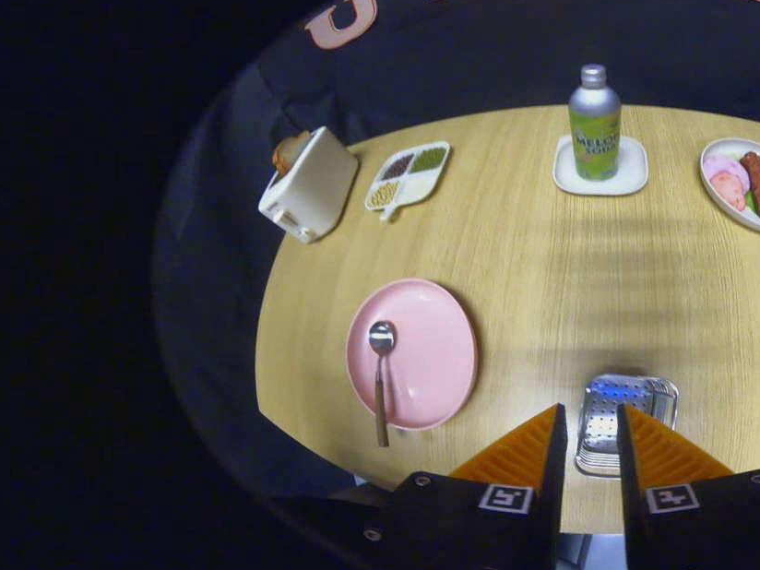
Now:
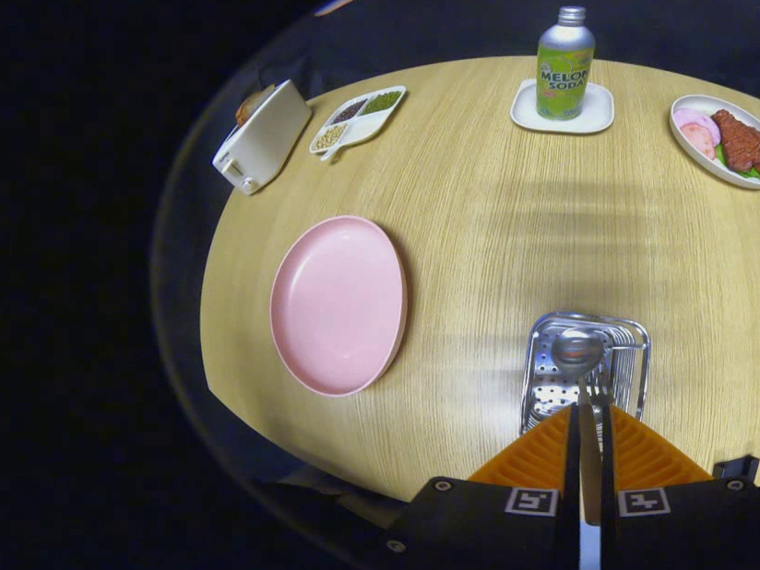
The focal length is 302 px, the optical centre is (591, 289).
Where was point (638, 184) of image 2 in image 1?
[675, 241]
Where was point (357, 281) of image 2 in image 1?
[429, 335]
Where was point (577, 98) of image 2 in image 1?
[612, 158]
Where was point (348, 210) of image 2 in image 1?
[414, 271]
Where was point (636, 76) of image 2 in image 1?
[665, 120]
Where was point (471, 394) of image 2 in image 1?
hidden
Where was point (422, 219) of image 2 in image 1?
[485, 282]
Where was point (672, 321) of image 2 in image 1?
[706, 367]
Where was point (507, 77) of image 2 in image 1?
[544, 134]
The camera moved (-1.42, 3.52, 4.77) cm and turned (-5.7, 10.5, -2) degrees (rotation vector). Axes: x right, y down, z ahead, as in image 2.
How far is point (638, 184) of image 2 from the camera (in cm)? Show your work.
In image 1: (675, 241)
Lens distortion: too large to triangulate
Depth by eye ≈ 33.2 cm
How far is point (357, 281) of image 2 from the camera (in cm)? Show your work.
In image 1: (429, 335)
Lens distortion: too large to triangulate
Depth by eye ≈ 24.8 cm
